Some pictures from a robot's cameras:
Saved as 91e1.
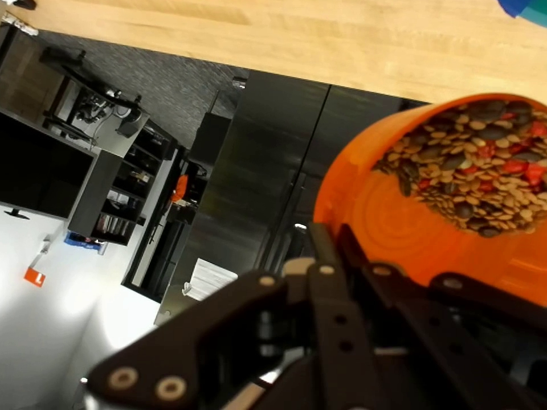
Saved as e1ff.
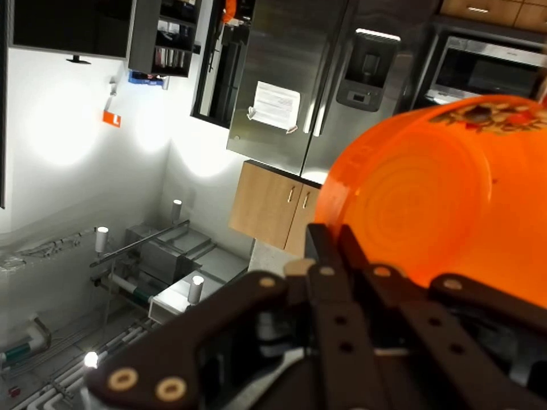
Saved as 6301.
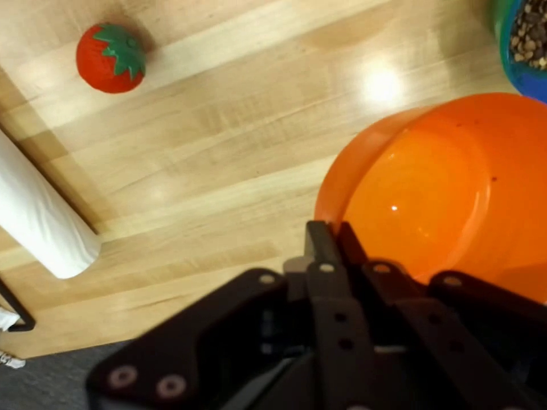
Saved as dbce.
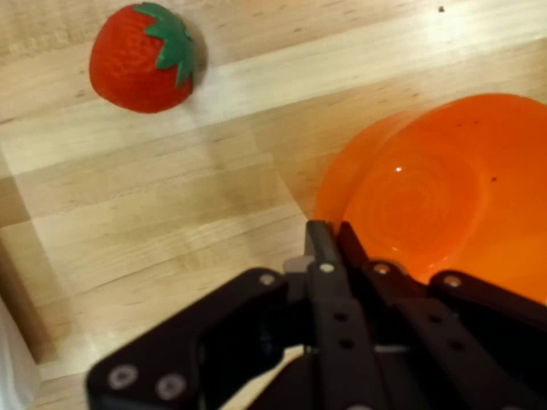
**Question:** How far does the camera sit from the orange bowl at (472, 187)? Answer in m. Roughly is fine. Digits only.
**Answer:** 0.2

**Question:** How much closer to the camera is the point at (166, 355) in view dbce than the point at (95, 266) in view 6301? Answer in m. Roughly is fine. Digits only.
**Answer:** 0.4

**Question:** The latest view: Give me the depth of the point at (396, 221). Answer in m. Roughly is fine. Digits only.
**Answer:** 0.2

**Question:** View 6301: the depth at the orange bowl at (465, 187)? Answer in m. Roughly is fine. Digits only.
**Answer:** 0.2

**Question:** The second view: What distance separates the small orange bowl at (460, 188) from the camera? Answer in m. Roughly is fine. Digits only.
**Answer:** 0.2

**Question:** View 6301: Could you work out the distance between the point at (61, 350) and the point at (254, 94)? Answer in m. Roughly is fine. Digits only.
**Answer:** 0.5

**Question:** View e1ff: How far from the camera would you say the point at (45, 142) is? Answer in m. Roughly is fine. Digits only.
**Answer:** 3.4

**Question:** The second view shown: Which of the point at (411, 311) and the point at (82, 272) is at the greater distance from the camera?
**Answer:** point at (82, 272)

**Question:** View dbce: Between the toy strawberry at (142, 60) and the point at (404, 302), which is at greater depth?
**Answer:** toy strawberry at (142, 60)

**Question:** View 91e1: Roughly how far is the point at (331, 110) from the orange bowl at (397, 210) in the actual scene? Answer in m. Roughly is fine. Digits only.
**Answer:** 2.3

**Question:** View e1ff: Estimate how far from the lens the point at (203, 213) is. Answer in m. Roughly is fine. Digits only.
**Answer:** 5.0

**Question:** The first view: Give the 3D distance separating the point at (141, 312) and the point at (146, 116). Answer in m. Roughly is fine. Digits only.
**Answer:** 2.1

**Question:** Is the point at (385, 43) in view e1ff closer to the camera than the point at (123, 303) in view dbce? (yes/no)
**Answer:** no

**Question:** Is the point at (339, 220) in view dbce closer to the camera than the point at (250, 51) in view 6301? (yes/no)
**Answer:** yes

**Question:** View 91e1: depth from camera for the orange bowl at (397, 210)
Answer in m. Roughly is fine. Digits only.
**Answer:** 0.2

